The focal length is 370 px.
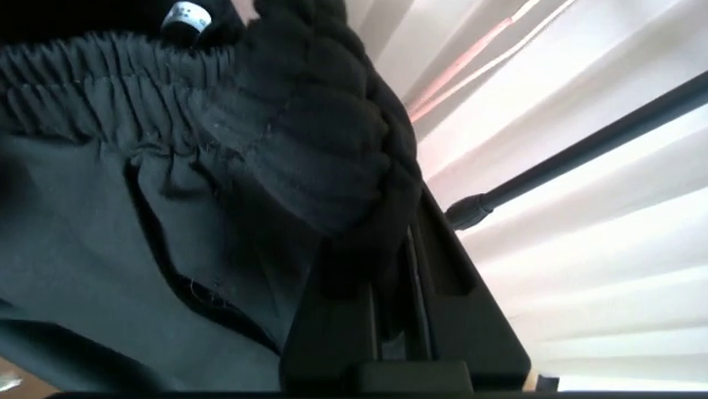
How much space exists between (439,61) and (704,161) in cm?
51.4

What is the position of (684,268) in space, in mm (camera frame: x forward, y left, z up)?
(799, -742, -155)

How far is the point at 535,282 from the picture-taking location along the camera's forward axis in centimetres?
108.4

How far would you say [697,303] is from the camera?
0.851 metres

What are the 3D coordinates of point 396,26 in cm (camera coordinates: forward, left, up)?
(76.8, -9.2, 37.0)

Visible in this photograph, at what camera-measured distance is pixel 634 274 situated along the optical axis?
0.883 m

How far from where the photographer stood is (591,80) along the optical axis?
0.653 meters

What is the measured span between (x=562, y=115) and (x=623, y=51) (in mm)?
150

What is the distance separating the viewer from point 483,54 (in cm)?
72.0

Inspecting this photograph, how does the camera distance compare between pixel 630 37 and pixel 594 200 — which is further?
pixel 594 200

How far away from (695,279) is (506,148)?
51.6 centimetres

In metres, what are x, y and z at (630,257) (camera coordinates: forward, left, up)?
(0.850, -0.659, -0.137)

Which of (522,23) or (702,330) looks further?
(702,330)

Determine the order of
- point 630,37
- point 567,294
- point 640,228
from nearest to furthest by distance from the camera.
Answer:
point 630,37
point 640,228
point 567,294

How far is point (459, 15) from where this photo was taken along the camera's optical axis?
696mm

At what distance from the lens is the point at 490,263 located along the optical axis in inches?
44.72

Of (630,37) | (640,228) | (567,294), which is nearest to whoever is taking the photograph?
(630,37)

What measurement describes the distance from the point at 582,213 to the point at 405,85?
0.508 m

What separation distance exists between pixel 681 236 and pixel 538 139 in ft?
1.175

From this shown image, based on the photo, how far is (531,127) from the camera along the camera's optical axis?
771mm

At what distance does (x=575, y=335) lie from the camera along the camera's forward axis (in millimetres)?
1171

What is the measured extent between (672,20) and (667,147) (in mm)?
227
